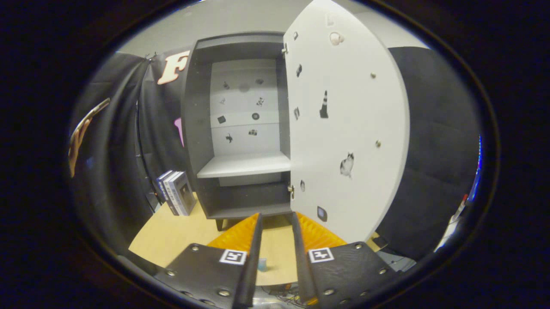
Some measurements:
Relative to the camera, pixel (x=291, y=245) sits at a depth of 44.5cm.
In camera coordinates, the cabinet at (x=240, y=128) has a depth of 65.8cm.
The photo places pixel (x=306, y=260) at a depth of 6.5cm.
The shelf at (x=245, y=165) sits 50.3cm from the camera.
For pixel (x=187, y=221) versus pixel (x=318, y=75), the deeper object is pixel (x=187, y=221).
The camera's distance to pixel (x=372, y=210) comes out to 15.1cm.
